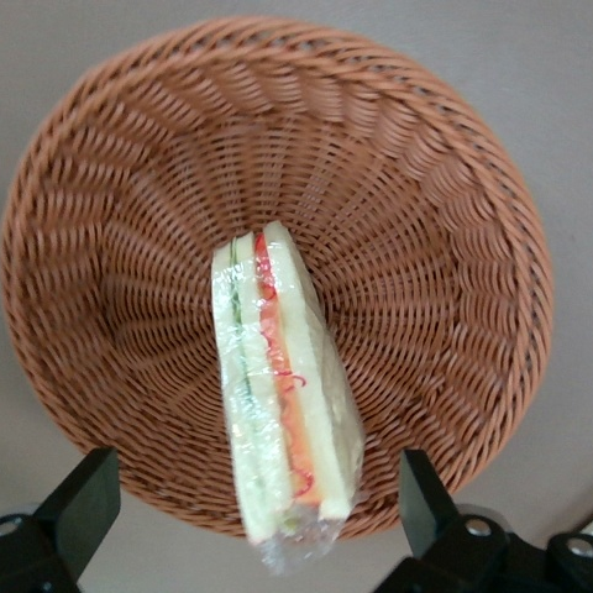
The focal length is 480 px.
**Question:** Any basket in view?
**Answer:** Yep

